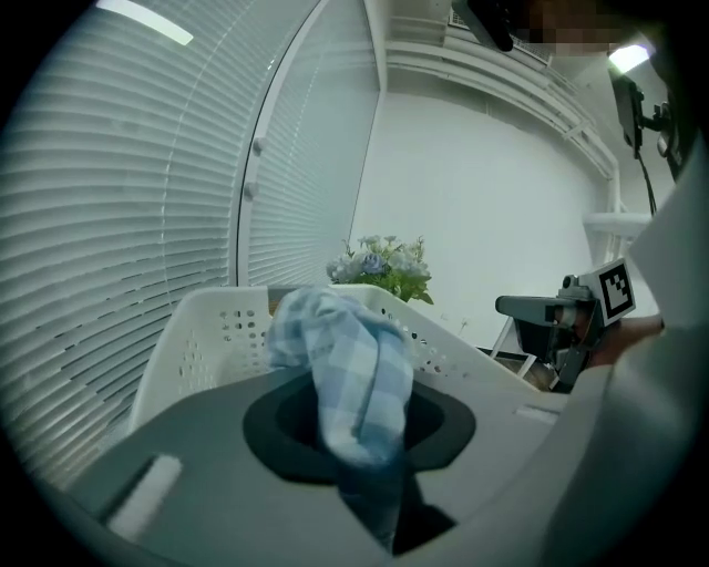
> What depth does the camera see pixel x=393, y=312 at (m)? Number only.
0.239
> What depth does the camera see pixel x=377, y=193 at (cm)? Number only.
146.6
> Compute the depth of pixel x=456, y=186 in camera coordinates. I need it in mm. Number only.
1362
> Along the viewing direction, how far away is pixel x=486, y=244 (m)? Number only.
1.437
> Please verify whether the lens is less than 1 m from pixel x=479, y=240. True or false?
false
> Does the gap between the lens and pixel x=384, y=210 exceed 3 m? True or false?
false
